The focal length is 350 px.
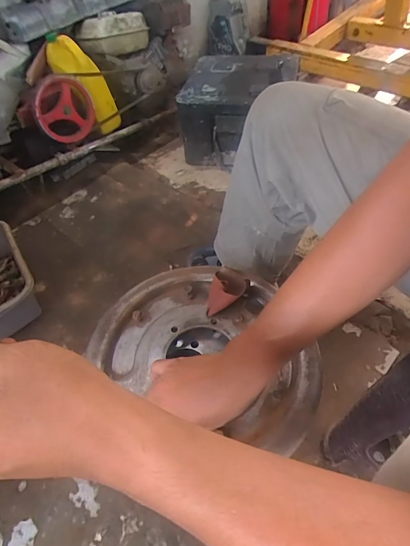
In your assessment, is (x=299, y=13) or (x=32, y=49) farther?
(x=299, y=13)

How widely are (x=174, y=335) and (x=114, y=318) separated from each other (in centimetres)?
8.8

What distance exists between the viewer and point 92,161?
47.38 inches

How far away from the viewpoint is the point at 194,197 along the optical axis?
1.117 meters

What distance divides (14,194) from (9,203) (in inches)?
1.50

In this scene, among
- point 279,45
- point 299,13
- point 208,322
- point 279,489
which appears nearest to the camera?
point 279,489

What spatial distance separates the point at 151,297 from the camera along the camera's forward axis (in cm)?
51.9

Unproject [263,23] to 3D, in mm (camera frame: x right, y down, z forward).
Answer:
(322, -1371, 1906)

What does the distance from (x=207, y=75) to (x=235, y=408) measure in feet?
3.733

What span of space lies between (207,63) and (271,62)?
23.2 cm

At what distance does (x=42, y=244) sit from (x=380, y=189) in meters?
0.934

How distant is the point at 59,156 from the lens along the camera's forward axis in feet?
3.447

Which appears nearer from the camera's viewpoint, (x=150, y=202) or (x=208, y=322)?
(x=208, y=322)

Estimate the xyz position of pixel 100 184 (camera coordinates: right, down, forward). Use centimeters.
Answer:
(-34.7, -29.6, 115.1)

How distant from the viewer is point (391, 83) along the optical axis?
1234 millimetres

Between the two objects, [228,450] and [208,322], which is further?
[208,322]

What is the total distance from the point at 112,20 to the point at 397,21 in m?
1.154

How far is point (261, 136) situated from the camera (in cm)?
43.6

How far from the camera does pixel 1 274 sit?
868mm

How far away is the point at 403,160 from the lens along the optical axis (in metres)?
0.259

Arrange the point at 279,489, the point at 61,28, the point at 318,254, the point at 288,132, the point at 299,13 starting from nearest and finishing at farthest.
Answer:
the point at 279,489, the point at 318,254, the point at 288,132, the point at 61,28, the point at 299,13

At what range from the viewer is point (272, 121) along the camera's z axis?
41.8cm

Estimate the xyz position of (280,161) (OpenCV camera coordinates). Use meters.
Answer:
(0.095, -0.141, 0.437)
